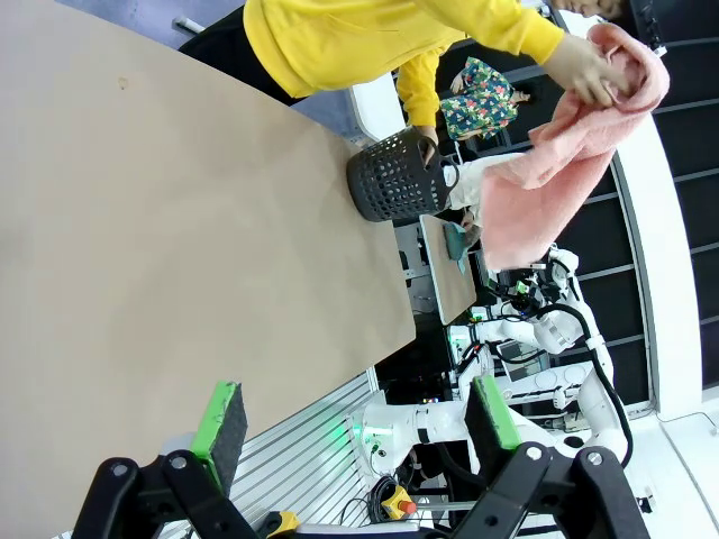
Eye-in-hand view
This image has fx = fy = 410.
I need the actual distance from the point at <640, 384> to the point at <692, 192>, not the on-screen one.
It comes to 2.09m.
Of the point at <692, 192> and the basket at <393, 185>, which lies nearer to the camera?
The basket at <393, 185> sits closer.
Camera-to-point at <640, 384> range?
It's 3.51m away.
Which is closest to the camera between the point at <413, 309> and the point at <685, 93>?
The point at <413, 309> is nearer.
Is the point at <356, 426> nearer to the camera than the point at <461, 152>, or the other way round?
The point at <356, 426> is closer to the camera.
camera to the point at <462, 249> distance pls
That's 2.63m.
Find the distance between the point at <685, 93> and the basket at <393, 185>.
Approximately 4.34m.
